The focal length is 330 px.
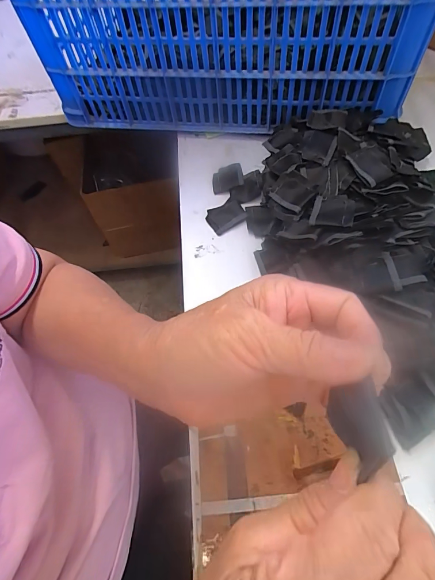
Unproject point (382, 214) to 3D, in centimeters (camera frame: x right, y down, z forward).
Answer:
(19.5, -9.1, 37.6)

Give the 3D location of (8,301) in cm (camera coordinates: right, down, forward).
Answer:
(-14.7, 0.5, 24.3)

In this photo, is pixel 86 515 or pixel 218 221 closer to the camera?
pixel 86 515

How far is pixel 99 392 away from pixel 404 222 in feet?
1.241

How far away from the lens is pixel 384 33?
0.384m

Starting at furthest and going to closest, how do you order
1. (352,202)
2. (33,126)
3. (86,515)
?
(33,126) > (352,202) > (86,515)

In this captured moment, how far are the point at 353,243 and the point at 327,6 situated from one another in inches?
11.61

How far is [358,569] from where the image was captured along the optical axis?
0.353 ft

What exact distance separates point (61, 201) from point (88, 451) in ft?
4.852

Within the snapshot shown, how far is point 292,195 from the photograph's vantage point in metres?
0.417

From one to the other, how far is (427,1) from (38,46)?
1.750 ft

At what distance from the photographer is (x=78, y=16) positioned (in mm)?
419

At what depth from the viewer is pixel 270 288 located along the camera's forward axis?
0.165m

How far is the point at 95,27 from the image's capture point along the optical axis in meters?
0.432

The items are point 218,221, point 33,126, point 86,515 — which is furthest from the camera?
point 33,126

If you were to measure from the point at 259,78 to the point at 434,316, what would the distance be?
0.395 m

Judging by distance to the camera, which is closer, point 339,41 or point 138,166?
point 339,41

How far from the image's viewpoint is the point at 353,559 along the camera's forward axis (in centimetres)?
10.9

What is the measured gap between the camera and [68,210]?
1549 millimetres

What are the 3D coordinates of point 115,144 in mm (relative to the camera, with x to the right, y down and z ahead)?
(-338, -493, 1073)

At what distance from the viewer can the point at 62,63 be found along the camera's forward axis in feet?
1.594

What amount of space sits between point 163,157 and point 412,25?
0.837 meters
